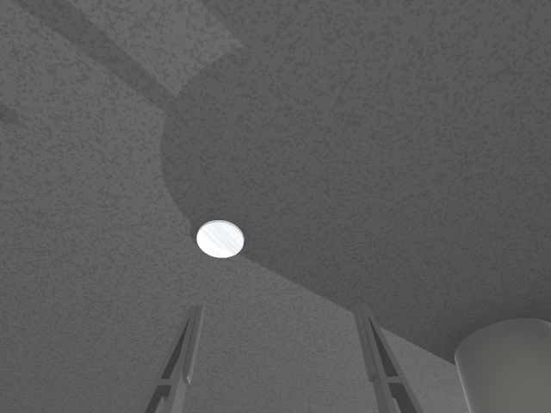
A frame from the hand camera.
**Work out which of pixel (368,93) and the coin at (219,238) is closer to the camera.**
Pixel (368,93).

**Pixel (91,97) from the coin at (219,238), distance (inches)? No need to be exact. Don't use digits.**
Three inches.

**Depth of pixel (424,405) from the viewer (inches)? No need to be exact. Don't use digits.**
Ten inches.

**I'm trying to tell which is farther from the camera, pixel (91,97) or pixel (63,255).**
Pixel (63,255).

**What's the camera's distance to pixel (130,120) (inches)? No need to be exact. Don't use digits.**
Five inches.

**How far apart, point to point, are pixel (348,58) and pixel (63,255) (inches)? No need to be exact. Don't use digits.**
Six inches.

**which is nearer, pixel (300,227) or pixel (348,58)**
Pixel (348,58).

